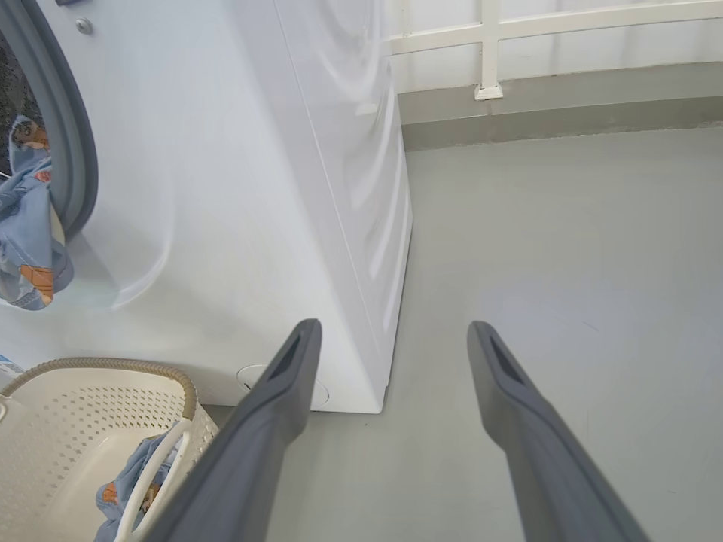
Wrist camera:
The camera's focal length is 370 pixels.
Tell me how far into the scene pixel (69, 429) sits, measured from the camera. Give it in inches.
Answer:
20.1 inches.
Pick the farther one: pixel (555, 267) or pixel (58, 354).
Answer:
Pixel (555, 267).
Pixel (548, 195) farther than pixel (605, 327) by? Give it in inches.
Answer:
8.9 inches.
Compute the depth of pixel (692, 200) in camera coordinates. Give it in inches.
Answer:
23.9 inches.
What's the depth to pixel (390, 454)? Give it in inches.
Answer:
16.9 inches.
